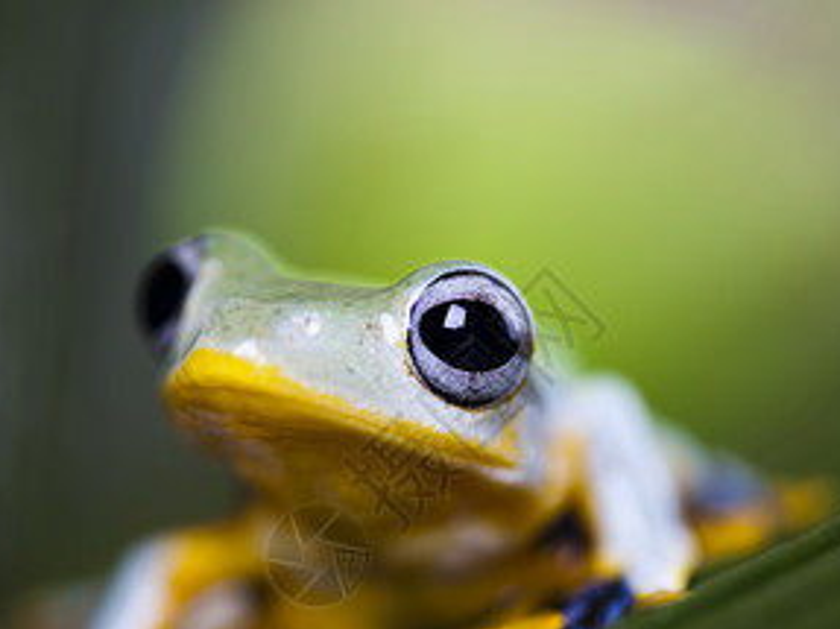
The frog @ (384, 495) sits 4.2 inches from the camera.
